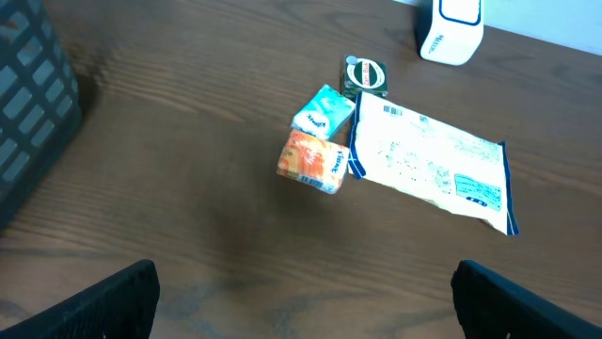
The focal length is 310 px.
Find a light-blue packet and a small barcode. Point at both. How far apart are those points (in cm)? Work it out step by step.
Light-blue packet: at (323, 117), depth ≈ 37.0 cm
Small barcode: at (389, 109), depth ≈ 38.3 cm
Offset in the image plane ≈ 8.5 cm
Depth offset = 38.3 - 37.0 = 1.3 cm
Distance = √(offset in the image plane² + depth offset²) = √(8.5² + 1.3²) = 8.6 cm
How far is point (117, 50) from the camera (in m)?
0.398
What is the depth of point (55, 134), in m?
0.296
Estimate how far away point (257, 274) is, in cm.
30.6
